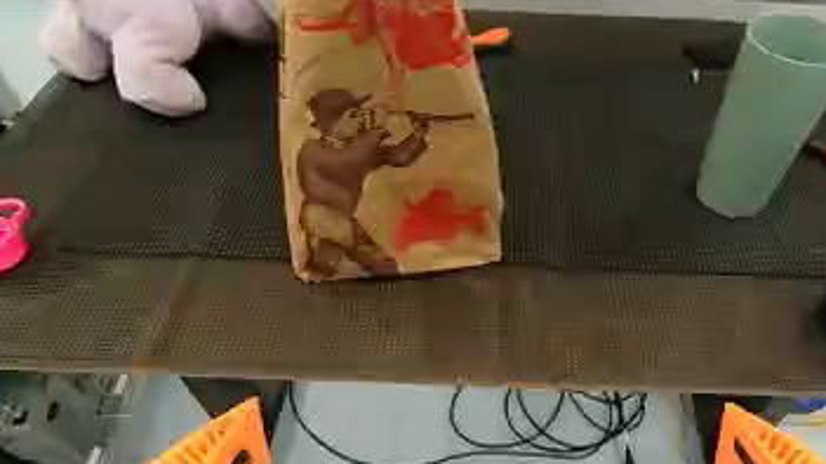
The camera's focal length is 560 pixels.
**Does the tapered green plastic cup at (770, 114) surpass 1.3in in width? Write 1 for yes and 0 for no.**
1

